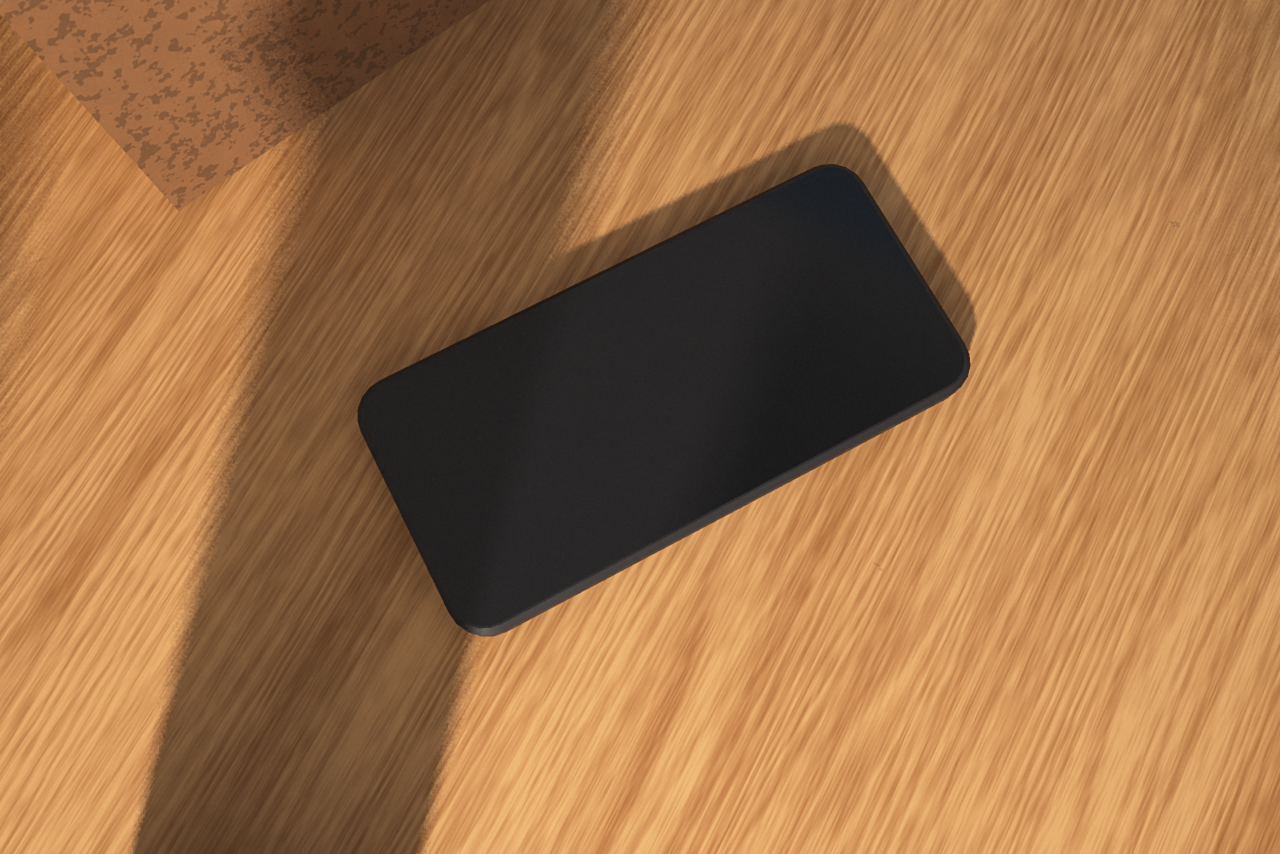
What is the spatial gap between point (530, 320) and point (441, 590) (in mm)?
70

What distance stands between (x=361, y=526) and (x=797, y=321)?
0.119 m

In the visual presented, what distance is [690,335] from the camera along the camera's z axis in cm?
27.9

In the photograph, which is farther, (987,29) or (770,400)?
(987,29)

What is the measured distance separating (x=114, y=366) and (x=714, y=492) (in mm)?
155

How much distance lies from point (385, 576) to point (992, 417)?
0.512 feet

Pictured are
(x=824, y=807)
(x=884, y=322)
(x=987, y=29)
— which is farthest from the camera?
(x=987, y=29)

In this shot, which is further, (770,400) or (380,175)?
(380,175)

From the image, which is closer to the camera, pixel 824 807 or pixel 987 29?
pixel 824 807

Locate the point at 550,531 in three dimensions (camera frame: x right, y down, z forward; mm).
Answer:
(-21, 25, 267)

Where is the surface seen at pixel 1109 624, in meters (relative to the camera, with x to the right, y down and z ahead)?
(0.114, 0.048, 0.271)

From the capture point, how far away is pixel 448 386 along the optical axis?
27.5 cm

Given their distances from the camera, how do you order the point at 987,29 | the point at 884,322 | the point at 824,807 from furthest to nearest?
the point at 987,29
the point at 884,322
the point at 824,807

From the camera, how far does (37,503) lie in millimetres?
275

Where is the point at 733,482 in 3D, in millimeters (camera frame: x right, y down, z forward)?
(23, 13, 270)

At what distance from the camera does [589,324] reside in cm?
27.9

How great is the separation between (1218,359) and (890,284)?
87 mm

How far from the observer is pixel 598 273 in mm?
284

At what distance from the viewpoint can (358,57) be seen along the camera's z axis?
0.291 metres

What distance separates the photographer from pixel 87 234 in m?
0.292

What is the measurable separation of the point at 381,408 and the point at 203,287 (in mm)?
61

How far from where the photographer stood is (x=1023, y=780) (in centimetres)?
26.2

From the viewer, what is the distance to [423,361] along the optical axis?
277mm
